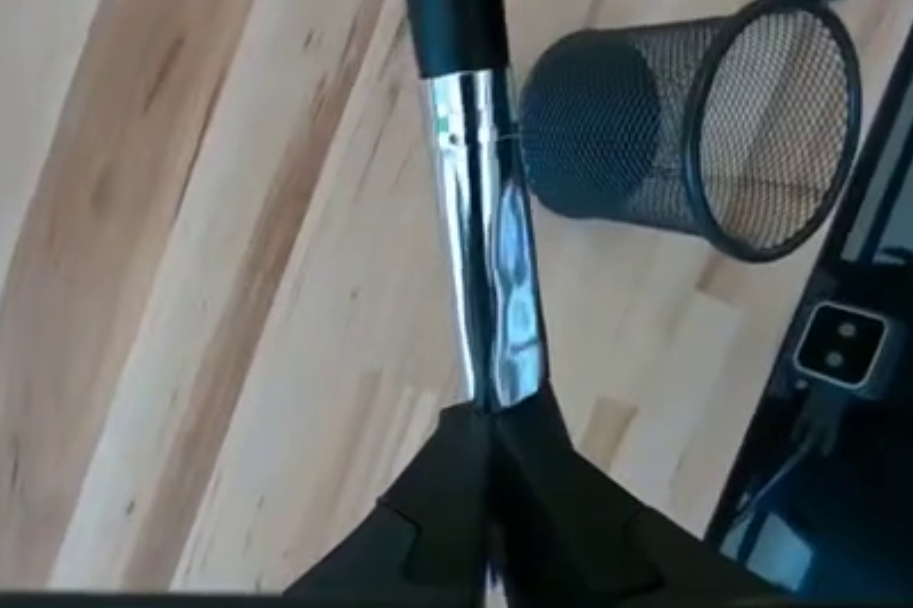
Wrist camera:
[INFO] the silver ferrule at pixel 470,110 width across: 1 cm
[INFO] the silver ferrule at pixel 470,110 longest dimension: 4 cm
